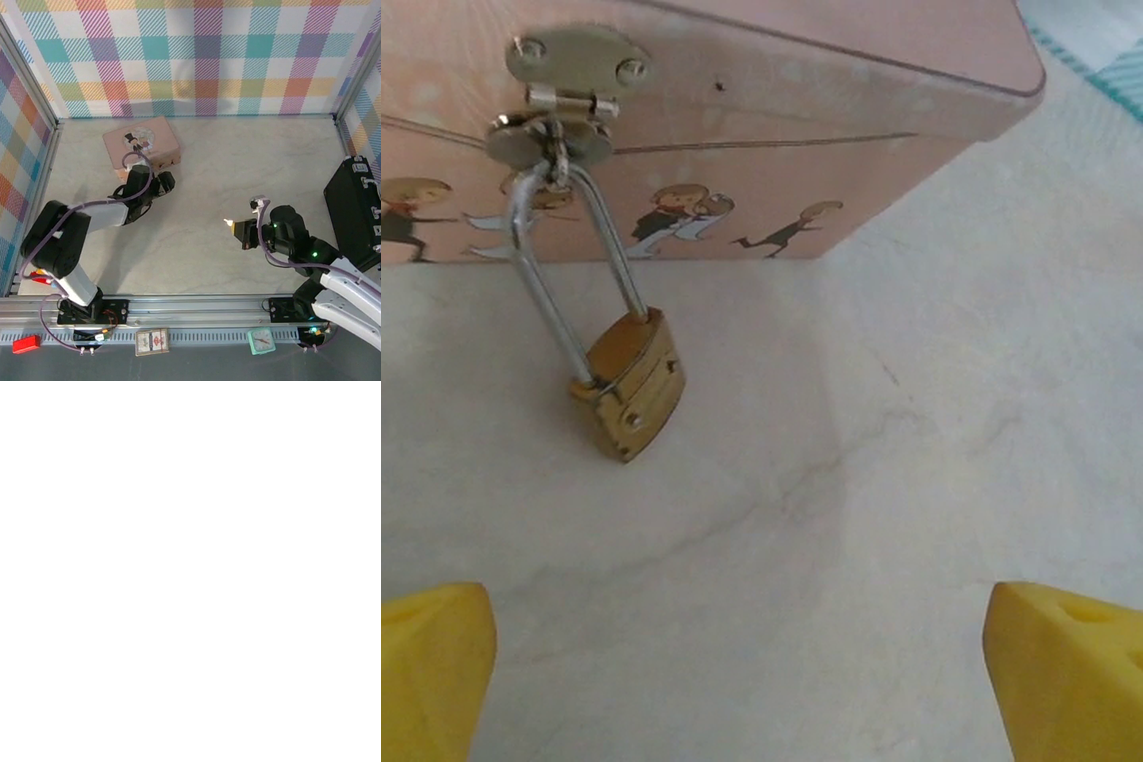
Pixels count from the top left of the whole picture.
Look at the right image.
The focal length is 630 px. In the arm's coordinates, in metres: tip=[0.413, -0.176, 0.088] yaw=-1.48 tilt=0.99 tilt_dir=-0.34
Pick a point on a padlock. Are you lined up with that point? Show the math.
Padlock: at (634, 386)
Going straight down, the gripper lands at: (590, 631)
Gap right in the picture ≈ -0.002 m
Gap up in the picture ≈ 0.051 m
Picture right, in the arm's axes = (cos(yaw), sin(yaw)) = (cos(-1.48), sin(-1.48)) = (0.091, -0.996)
Picture up, in the arm's axes = (-sin(yaw), cos(yaw)) = (0.996, 0.091)
Move = gap right × picture right + gap up × picture up = -0.002 × (0.091, -0.996) + 0.051 × (0.996, 0.091) = (0.051, 0.007) m
Goal = tip + move = (0.413, -0.176) + (0.051, 0.007) = (0.464, -0.169) m
Length of the move = √(0.051² + 0.007²) = 0.051 m
Lined up (within 0.02 m)? 0.051 ≥ 0.02, so no
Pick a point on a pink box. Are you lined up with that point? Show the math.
Pink box: at (759, 96)
Going straight down, the gripper lands at: (590, 631)
Gap right in the picture ≈ -0.003 m
Gap up in the picture ≈ 0.091 m
Picture right, in the arm's axes = (cos(yaw), sin(yaw)) = (cos(-1.48), sin(-1.48)) = (0.091, -0.996)
Picture up, in the arm's axes = (-sin(yaw), cos(yaw)) = (0.996, 0.091)
Move = gap right × picture right + gap up × picture up = -0.003 × (0.091, -0.996) + 0.091 × (0.996, 0.091) = (0.090, 0.011) m
Goal = tip + move = (0.413, -0.176) + (0.090, 0.011) = (0.503, -0.165) m
Length of the move = √(0.090² + 0.011²) = 0.091 m
Lined up (within 0.02 m)? 0.091 ≥ 0.02, so no
